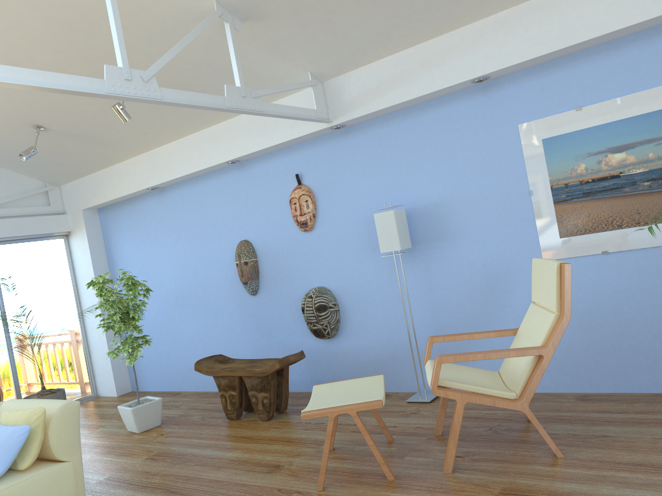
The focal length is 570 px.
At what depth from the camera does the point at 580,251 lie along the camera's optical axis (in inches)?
147

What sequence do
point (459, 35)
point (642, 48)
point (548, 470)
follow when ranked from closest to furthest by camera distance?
1. point (548, 470)
2. point (642, 48)
3. point (459, 35)

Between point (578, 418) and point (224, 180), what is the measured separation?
3682 millimetres

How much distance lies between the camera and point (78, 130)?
543cm

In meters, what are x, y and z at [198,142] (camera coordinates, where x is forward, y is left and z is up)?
(5.39, 1.25, 0.99)

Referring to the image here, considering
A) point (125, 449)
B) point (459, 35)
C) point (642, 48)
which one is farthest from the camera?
point (125, 449)

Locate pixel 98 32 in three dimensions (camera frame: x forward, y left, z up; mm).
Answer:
(4024, 1631, 1513)

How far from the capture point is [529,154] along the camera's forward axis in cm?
385

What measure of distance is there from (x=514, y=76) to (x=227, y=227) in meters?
2.99

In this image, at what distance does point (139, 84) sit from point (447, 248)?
2.41 meters

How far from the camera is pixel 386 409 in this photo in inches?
168

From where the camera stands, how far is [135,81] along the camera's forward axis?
10.0 ft

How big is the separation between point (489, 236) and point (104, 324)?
3.20m

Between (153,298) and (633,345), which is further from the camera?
(153,298)

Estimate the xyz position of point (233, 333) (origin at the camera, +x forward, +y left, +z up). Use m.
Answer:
(5.69, 0.97, -0.85)

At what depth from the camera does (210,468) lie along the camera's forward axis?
371 cm

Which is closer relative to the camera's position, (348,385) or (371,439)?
(371,439)

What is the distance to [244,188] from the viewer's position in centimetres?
539

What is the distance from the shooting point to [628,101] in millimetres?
3481

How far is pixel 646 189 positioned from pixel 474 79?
1.29 m

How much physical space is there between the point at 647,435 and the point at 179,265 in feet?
14.9

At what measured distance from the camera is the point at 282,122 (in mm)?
4787
